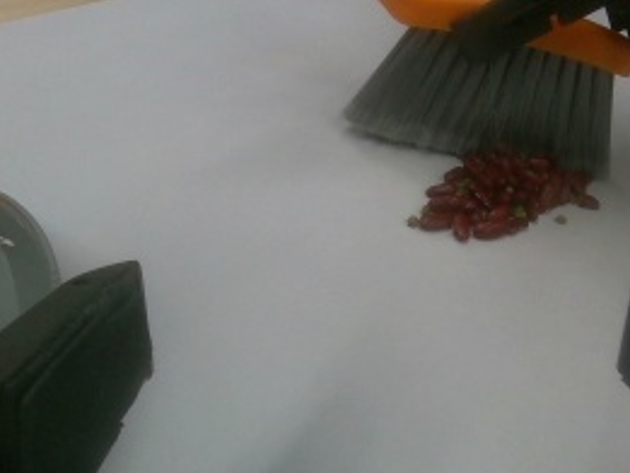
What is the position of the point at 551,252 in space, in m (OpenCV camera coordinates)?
(0.107, 0.007, 0.233)

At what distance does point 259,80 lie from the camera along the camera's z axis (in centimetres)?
32.5

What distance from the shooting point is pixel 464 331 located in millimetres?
195

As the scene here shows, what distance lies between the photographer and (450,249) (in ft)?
0.747

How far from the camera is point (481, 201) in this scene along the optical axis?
247 millimetres

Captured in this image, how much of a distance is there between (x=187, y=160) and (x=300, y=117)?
0.240 feet

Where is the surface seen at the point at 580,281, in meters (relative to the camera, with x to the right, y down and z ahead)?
(0.114, 0.019, 0.220)

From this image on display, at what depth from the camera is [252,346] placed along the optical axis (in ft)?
0.602

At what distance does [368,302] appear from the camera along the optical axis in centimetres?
20.2

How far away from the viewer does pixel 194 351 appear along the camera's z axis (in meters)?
0.180

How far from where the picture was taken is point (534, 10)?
0.720 feet

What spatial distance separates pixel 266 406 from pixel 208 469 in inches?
1.01

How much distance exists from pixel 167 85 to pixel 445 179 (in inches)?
6.67

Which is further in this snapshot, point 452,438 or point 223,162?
point 223,162

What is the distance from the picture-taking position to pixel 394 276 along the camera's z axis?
21.4 cm

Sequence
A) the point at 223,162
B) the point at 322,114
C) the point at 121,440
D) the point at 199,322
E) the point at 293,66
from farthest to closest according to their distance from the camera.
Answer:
the point at 293,66 > the point at 322,114 > the point at 223,162 > the point at 199,322 > the point at 121,440

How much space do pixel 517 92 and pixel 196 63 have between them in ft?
0.636

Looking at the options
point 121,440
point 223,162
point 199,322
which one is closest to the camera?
point 121,440

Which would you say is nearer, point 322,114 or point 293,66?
point 322,114

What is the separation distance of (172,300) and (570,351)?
0.150 metres

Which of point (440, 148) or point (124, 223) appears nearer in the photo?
point (124, 223)

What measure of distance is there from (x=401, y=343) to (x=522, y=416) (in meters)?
0.047

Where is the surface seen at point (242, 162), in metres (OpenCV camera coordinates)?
(-0.035, -0.036, 0.261)
